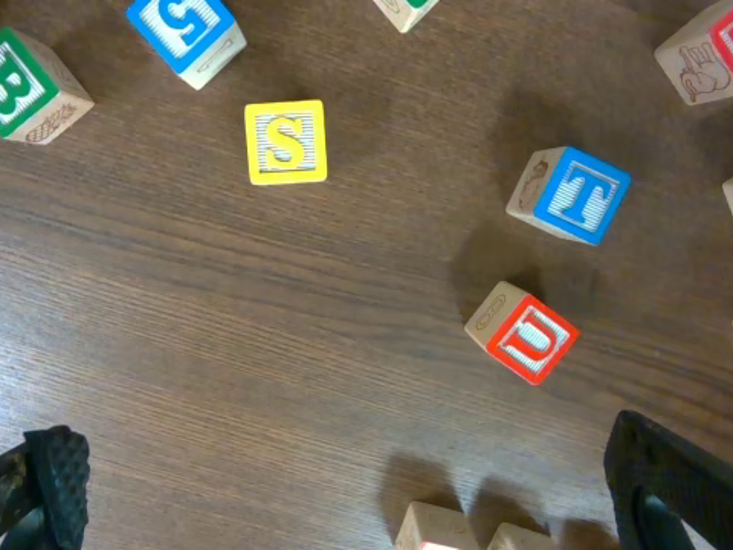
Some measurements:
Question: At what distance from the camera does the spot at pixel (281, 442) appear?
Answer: approx. 24.3 cm

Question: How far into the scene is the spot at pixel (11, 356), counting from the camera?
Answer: approx. 22.5 cm

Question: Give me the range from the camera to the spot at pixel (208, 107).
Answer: approx. 21.3 cm

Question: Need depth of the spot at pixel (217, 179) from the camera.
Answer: approx. 21.9 cm

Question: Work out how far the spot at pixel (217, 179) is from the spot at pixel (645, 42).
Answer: approx. 19.8 cm

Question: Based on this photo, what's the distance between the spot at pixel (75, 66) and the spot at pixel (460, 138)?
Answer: approx. 17.1 cm

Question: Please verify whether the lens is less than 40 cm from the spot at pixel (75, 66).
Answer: yes

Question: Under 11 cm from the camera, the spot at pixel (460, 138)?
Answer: no

